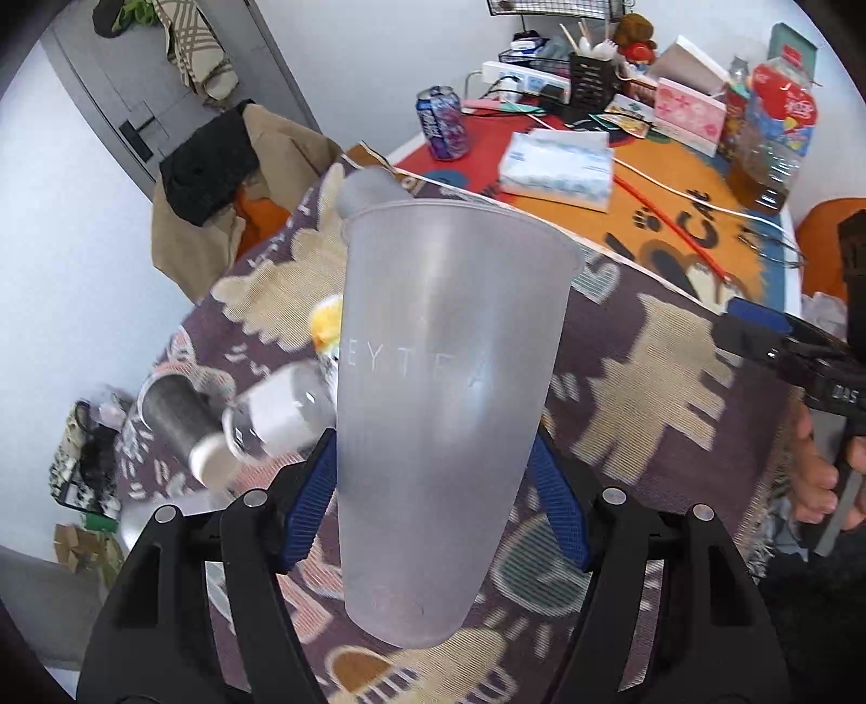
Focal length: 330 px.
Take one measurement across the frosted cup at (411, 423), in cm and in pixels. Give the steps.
Actual size ≈ 6.5 cm
Edges: (337, 420), (536, 428)
Size in pixels = sqrt((536 - 337)^2 + (428 - 420)^2) = 199 px
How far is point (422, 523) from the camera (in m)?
0.10
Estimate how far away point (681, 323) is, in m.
0.25
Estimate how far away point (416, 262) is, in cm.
8.8
